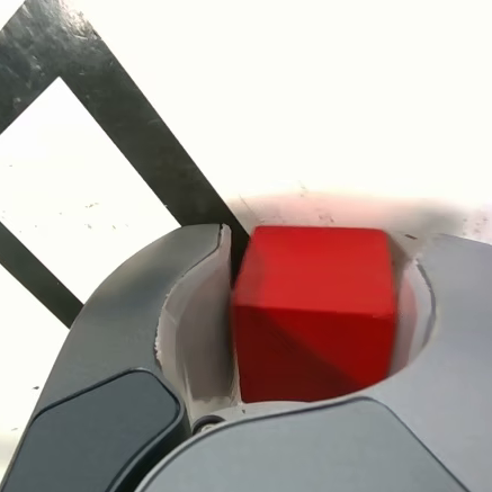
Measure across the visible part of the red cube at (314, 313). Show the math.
True size ≈ 3.8 cm
Edge pixels: (233, 313), (396, 313)
Apparent size = 396 − 233 = 163 px
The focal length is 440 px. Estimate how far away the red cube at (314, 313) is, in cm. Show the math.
Depth = focal length × true size / apparent size = 440 × 3.8 / 163 = 10.3 cm
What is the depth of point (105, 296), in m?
0.093
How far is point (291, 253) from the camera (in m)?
0.124
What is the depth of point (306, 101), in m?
0.115
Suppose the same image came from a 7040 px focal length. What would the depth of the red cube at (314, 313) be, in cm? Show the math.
Depth = focal length × true size / apparent size = 7040 × 3.8 / 163 = 164.1 cm
